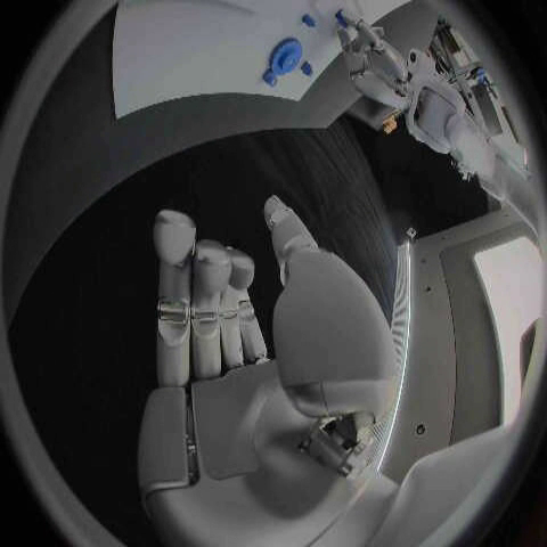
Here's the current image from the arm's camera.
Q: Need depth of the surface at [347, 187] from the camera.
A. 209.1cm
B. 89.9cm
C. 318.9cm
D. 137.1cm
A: D
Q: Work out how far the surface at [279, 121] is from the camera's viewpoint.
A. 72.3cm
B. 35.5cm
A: B
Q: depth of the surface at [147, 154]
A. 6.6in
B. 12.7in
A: A
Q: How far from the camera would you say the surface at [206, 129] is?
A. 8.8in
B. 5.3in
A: A
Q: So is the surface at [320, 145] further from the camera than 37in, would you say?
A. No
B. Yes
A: B
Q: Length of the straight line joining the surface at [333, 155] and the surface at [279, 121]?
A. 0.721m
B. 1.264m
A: B
